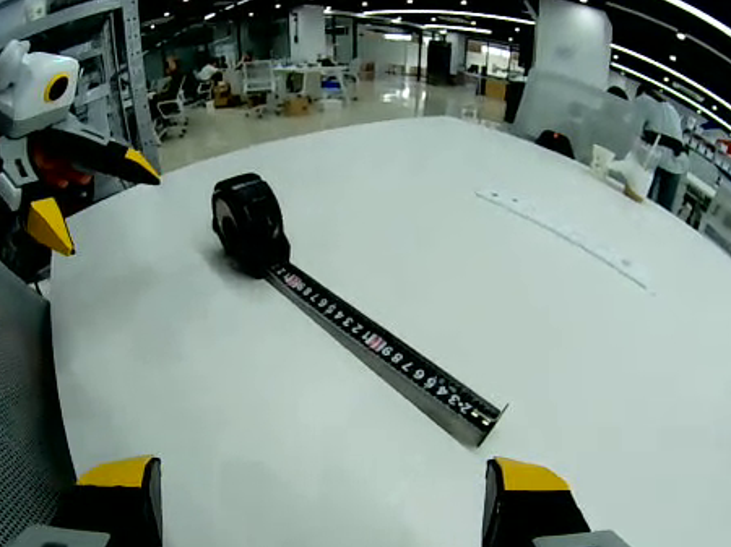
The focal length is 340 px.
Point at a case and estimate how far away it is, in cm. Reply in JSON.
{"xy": [247, 221], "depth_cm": 29.1}
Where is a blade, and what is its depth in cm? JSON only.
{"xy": [389, 356], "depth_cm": 23.5}
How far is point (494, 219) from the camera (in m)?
0.420
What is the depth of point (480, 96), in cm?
462.0
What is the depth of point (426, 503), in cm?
16.1
